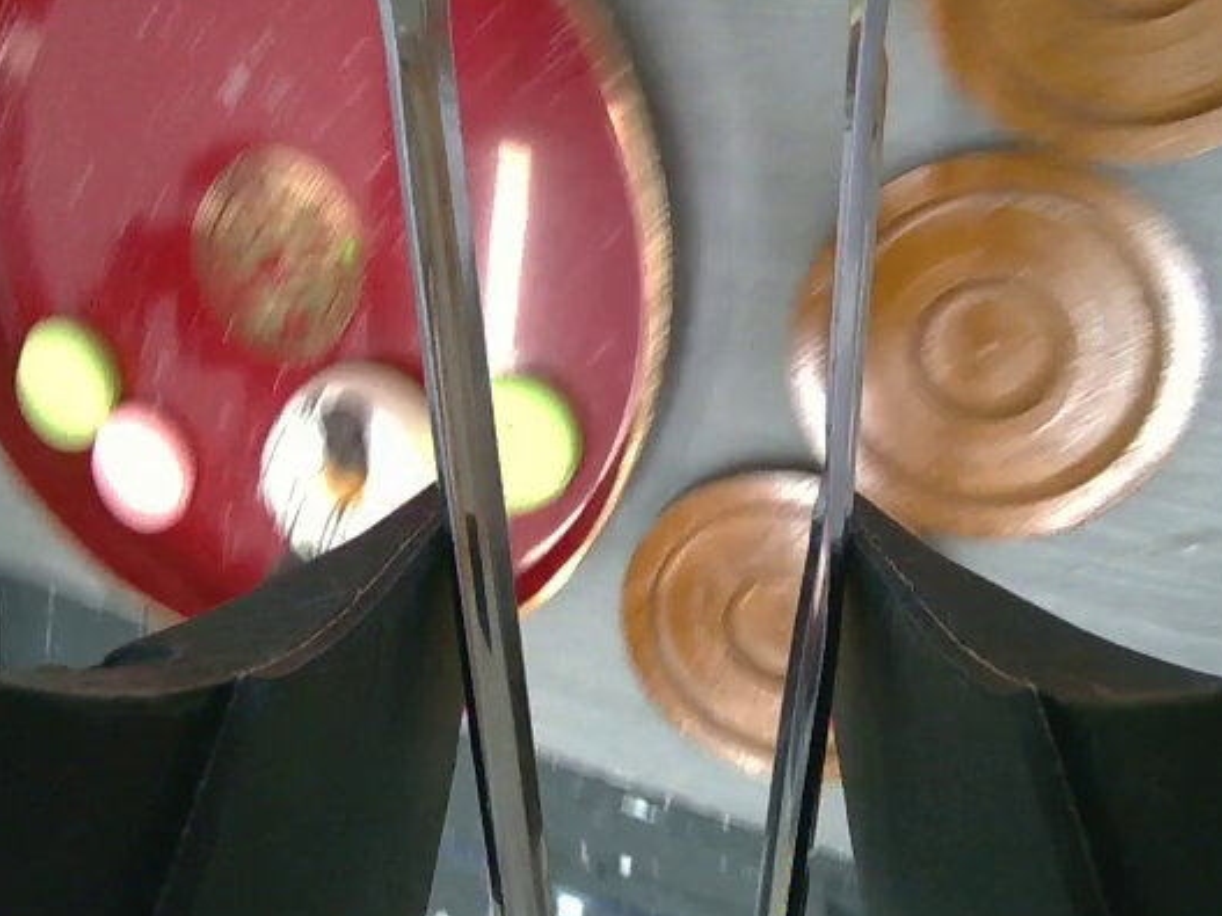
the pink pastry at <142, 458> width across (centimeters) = 4.6
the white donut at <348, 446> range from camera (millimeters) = 287
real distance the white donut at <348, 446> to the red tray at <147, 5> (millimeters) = 169
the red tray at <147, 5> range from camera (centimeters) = 30.7
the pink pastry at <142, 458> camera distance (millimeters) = 353
